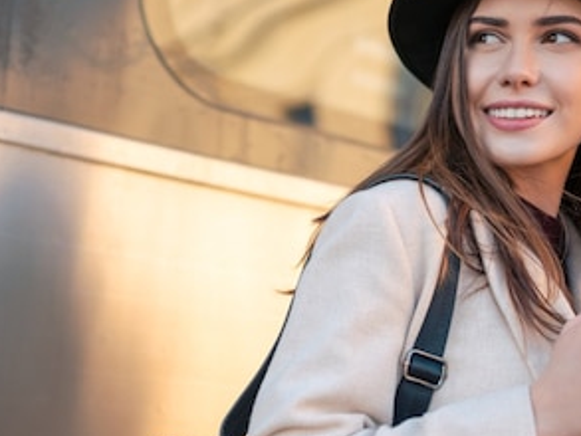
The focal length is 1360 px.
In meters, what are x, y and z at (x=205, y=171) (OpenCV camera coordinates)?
(-0.12, -0.07, 1.95)

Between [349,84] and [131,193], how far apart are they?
508mm

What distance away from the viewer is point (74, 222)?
179 cm

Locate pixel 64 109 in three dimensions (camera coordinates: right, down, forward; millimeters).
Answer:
(-302, -144, 1818)

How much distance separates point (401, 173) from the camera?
141 centimetres

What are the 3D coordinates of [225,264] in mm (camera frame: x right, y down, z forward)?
(-94, 67, 1948)

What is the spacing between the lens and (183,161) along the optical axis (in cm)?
192

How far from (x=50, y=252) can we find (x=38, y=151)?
5.2 inches

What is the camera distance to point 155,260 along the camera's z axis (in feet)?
6.13

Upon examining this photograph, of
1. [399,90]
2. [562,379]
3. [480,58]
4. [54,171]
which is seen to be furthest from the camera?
[399,90]

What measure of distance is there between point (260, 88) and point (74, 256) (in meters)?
0.44

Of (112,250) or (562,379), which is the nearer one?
(562,379)

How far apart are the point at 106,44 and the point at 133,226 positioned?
26 centimetres

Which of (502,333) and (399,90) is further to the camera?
(399,90)

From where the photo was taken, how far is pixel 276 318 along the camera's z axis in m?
2.00

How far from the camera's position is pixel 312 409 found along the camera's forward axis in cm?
122

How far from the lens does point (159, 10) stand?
76.9 inches

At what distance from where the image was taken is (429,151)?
4.78 ft

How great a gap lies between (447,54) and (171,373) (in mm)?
638

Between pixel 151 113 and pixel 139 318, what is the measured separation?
0.29 m

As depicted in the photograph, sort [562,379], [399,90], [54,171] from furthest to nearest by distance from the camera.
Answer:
[399,90] → [54,171] → [562,379]

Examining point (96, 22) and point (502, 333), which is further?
point (96, 22)

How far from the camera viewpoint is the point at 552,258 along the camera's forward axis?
4.64ft
